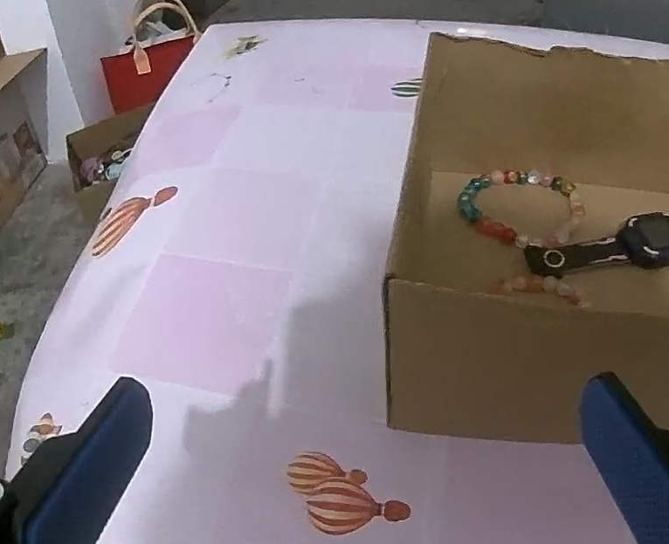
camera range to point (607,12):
106 cm
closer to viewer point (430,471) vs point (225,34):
point (430,471)
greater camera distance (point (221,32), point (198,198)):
point (221,32)
